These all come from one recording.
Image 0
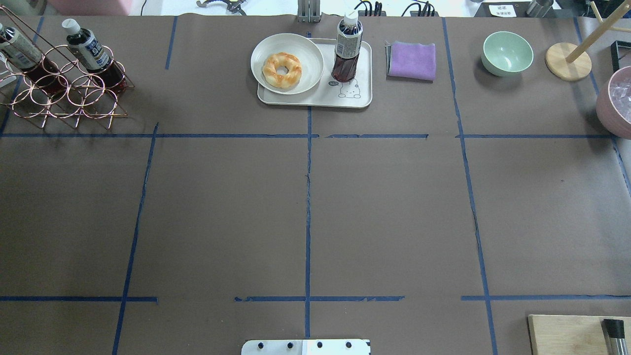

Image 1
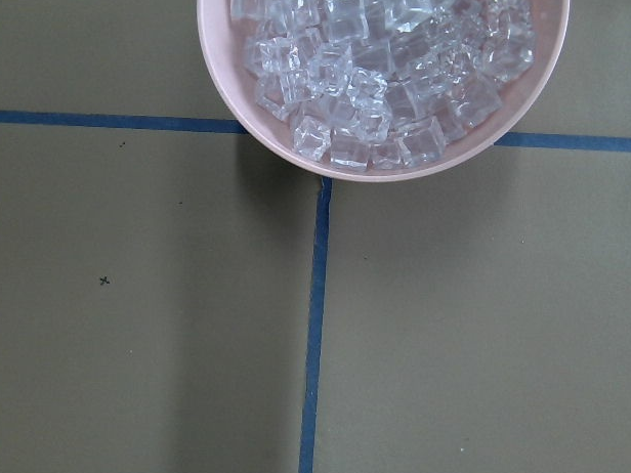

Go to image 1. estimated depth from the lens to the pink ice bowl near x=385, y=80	29.2 centimeters.
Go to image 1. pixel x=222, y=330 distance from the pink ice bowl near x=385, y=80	21.7 centimeters.
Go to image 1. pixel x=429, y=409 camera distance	35.1 centimeters.
